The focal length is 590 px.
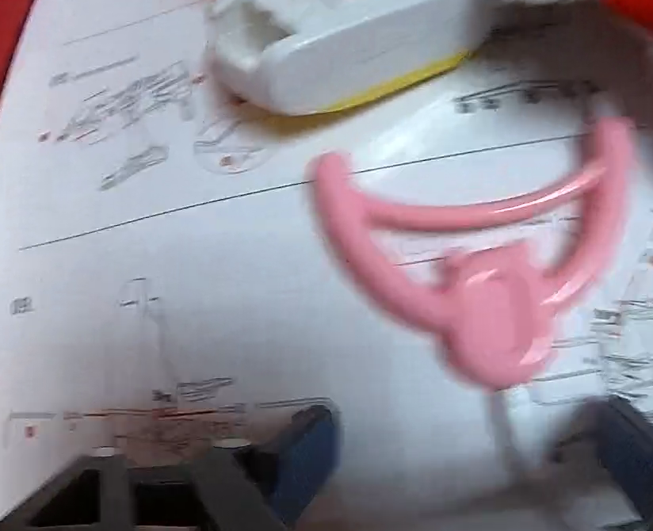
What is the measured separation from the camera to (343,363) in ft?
0.585

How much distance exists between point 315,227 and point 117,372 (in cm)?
8.5

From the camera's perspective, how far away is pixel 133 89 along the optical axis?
0.798 feet

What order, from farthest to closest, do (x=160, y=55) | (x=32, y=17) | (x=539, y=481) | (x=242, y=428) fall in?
(x=32, y=17) → (x=160, y=55) → (x=242, y=428) → (x=539, y=481)

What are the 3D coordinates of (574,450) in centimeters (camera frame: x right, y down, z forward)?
(6.9, 5.3, 15.2)

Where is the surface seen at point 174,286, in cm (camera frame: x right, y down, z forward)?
(-5.3, 0.7, 20.2)

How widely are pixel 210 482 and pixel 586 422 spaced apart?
0.113m

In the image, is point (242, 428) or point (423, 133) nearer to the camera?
point (242, 428)

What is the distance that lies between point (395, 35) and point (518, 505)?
0.149 m

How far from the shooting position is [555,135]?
19.0 centimetres

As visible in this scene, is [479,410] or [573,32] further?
[573,32]

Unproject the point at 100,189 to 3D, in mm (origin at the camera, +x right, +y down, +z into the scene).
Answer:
(-92, -30, 226)

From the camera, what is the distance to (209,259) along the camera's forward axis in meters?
0.202

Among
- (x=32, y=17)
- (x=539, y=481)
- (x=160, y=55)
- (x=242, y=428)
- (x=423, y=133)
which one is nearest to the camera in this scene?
(x=539, y=481)

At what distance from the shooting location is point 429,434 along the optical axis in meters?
0.164

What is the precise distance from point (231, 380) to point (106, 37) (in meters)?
0.183

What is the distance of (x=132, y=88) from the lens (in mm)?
244

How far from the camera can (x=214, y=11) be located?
0.635 ft

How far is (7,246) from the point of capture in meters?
0.226

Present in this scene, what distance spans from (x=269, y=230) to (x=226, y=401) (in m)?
0.058

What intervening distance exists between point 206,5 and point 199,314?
0.485 ft

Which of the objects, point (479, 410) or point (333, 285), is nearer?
point (479, 410)

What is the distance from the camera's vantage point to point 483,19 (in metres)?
0.192
